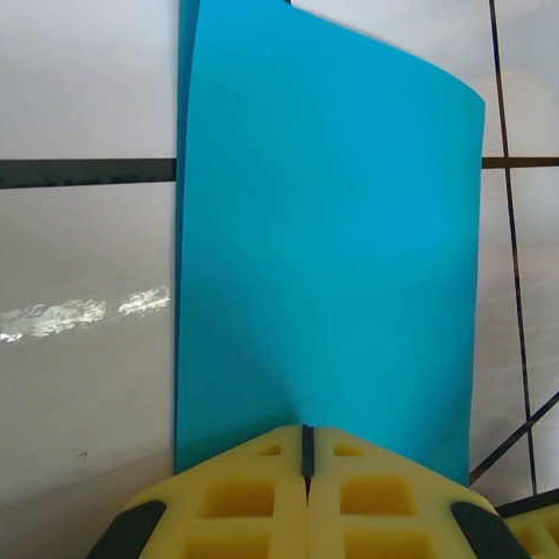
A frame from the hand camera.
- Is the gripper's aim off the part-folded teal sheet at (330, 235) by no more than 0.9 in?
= No.
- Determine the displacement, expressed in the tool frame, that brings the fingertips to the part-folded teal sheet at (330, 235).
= 0.2 in right; 1.4 in up; 1.1 in forward.
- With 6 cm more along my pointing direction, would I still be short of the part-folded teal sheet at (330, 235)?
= No.
